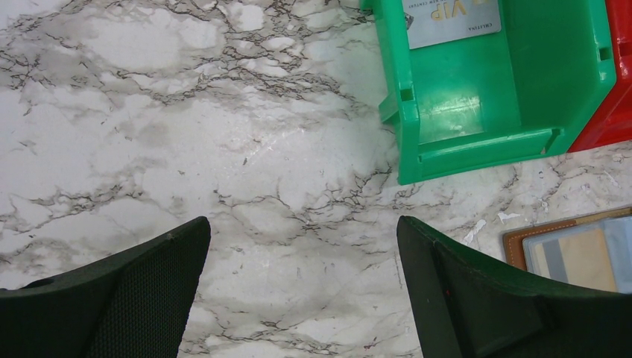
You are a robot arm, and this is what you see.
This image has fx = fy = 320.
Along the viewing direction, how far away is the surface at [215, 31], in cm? 26.4
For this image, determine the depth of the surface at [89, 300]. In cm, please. 7.0
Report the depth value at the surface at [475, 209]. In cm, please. 26.4
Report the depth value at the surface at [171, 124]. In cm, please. 27.0
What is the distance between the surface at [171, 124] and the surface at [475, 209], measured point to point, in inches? 10.3
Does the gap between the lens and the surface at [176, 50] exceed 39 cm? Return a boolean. False
